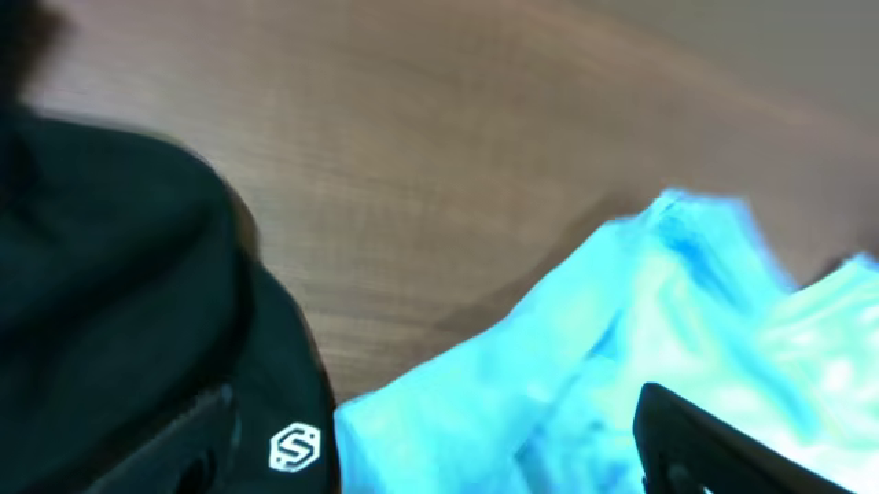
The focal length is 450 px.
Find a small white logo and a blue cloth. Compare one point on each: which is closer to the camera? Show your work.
Small white logo: pixel (294, 453), depth ~ 16.5 cm
Blue cloth: pixel (669, 308), depth ~ 24.8 cm
Comparison: 16.5 < 24.8
Closer: small white logo
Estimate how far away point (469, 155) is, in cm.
24.9
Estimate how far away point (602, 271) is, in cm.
23.6
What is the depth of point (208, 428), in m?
0.083
